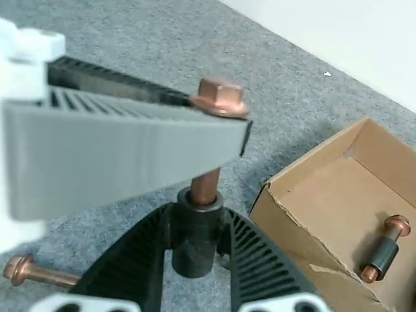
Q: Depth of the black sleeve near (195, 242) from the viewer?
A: 11 centimeters
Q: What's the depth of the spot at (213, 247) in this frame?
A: 12 centimeters
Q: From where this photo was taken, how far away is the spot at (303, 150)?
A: 33 centimeters
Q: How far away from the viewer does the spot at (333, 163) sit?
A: 32 centimeters
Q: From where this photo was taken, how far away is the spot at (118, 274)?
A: 8 centimeters
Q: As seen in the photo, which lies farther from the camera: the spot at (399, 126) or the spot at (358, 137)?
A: the spot at (399, 126)
